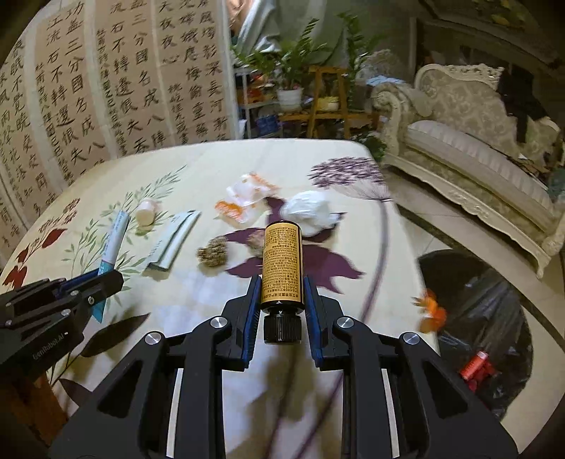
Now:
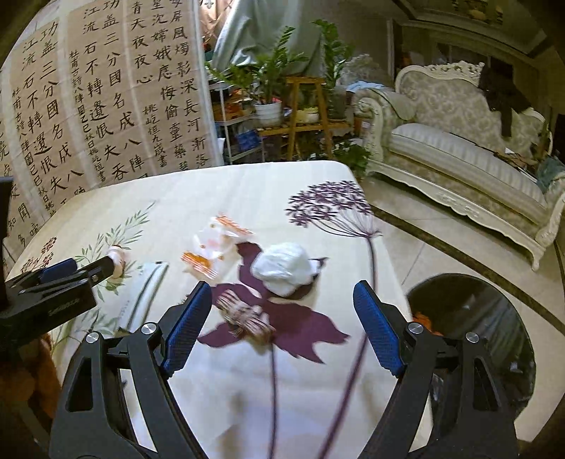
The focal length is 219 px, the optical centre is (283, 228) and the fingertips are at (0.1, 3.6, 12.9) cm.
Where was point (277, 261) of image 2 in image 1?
[304, 203]
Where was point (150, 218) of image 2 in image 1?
[181, 178]
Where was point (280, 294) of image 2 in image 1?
[304, 234]
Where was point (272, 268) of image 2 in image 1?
[301, 207]
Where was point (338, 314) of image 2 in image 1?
[354, 256]
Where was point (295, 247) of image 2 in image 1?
[320, 194]
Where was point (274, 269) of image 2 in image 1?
[303, 208]
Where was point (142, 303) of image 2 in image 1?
[175, 242]
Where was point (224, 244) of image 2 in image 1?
[255, 196]
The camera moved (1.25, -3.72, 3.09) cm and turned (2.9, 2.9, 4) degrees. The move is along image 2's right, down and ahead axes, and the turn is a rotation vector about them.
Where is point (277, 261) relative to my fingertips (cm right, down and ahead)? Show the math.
Match in image 1: (304, 203)
Lens distortion: small
With the camera's turn undone = (304, 203) rotated by (-2.9, -2.9, -4) degrees = (291, 213)
Parallax in y = 213 − 261 = -48 px
Pixels from centre = 213 − 228 = -15 px
Depth = (focal length × move down − pixels from centre × move ahead) ÷ parallax = (219 × (-3.72) − (-15) × 3.09) ÷ (-48) = (-814.68 − (-46.35)) ÷ (-48) = -768.33 ÷ (-48) = 16.0 cm
Right of the camera = (x − centre x) × depth ÷ focal length = (277 − 283) × 16.0 ÷ 219 = -0.4 cm
Down from the camera = (y − centre y) × depth ÷ focal length = (261 − 228) × 16.0 ÷ 219 = 2.4 cm
Offset = (right, down, depth) − fingertips = (-0.4, 2.4, 16.0) − (0.1, 3.6, 12.9) = (-0.5, -1.2, 3.1) cm
Would the fingertips close on that exact spot? no
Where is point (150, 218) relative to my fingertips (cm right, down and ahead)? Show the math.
Match in image 1: (181, 178)
Lens distortion: too large to triangulate
Depth ≈ 28.3 cm
Right of the camera ≈ -19.8 cm
Down from the camera ≈ -1.5 cm
Offset = (right, down, depth) − fingertips = (-19.8, -1.5, 28.3) − (0.1, 3.6, 12.9) = (-19.9, -5.1, 15.4) cm
Would the fingertips close on that exact spot? no
